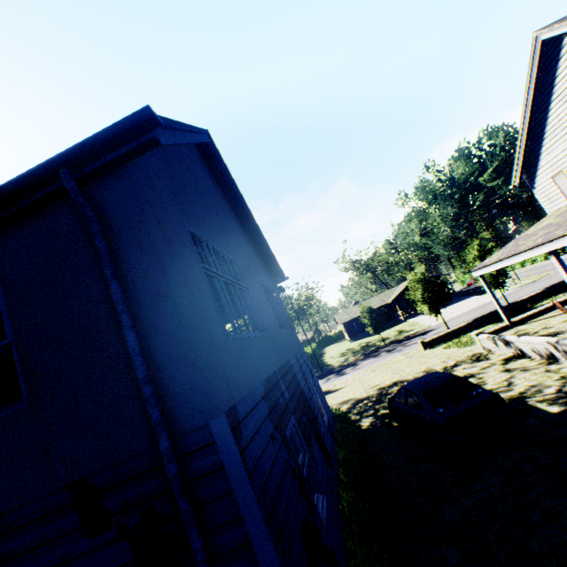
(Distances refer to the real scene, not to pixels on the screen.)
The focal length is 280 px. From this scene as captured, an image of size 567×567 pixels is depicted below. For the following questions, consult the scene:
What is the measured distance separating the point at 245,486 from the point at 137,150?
3963 mm

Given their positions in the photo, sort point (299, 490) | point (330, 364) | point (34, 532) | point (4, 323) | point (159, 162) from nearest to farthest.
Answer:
point (34, 532), point (4, 323), point (299, 490), point (159, 162), point (330, 364)

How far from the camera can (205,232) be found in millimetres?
5684

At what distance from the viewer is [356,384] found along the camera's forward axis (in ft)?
73.3

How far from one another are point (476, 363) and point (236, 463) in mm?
14454

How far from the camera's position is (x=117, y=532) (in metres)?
2.92

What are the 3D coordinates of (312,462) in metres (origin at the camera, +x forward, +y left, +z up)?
(5.56, -0.56, -3.50)

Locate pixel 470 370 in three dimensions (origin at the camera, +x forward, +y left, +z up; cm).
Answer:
(1287, -850, -396)

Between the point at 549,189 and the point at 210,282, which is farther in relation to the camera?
the point at 549,189

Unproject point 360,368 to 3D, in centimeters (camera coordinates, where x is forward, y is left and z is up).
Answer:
(3031, -819, -914)

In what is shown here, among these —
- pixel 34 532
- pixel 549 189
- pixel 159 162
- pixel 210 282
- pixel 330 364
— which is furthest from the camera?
pixel 330 364

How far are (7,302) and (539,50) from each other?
19401mm

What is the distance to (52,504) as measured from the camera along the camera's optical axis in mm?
3072

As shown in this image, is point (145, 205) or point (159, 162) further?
point (159, 162)

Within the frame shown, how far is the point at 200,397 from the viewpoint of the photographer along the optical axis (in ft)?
9.86

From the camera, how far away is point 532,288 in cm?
3173

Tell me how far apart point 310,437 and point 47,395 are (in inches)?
200

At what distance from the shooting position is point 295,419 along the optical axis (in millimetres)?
5848

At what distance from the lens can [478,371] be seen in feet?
40.5

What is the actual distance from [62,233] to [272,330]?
5.28m

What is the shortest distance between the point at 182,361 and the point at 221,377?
57cm

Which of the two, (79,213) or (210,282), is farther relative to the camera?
(210,282)

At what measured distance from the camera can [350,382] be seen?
2612 centimetres
